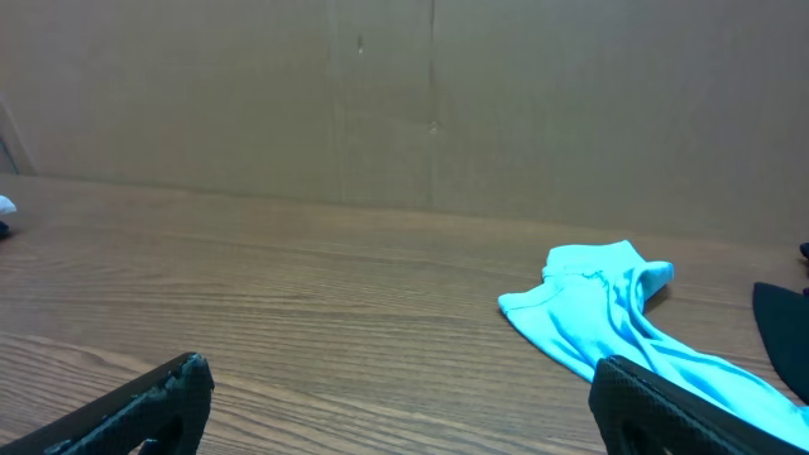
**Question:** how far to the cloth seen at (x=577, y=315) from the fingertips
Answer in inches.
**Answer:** ~12.6 inches.

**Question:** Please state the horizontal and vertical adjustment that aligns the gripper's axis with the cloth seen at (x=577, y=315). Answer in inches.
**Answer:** Right: 6.2 inches / down: 6.1 inches.

